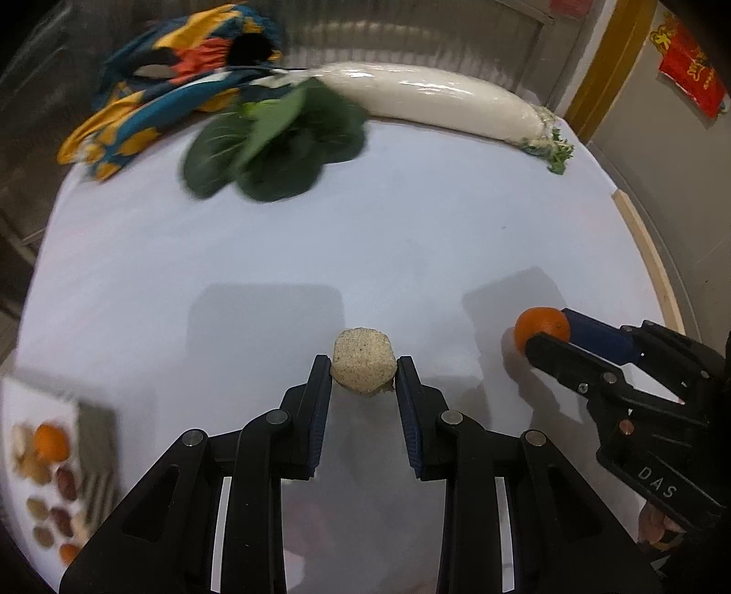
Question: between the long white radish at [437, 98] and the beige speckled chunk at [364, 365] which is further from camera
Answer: long white radish

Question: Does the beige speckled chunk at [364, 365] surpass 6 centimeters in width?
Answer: nope

